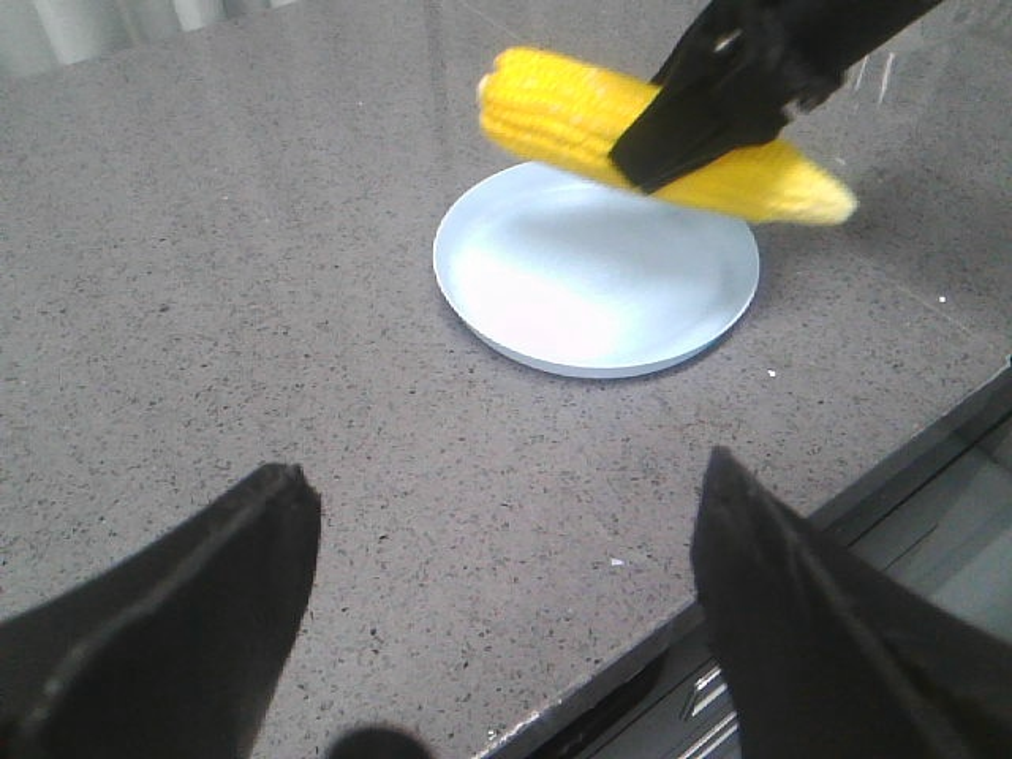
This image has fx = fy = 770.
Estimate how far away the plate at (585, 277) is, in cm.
42.4
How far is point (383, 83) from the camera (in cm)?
61.0
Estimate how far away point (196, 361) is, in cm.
41.4
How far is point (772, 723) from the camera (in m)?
0.09
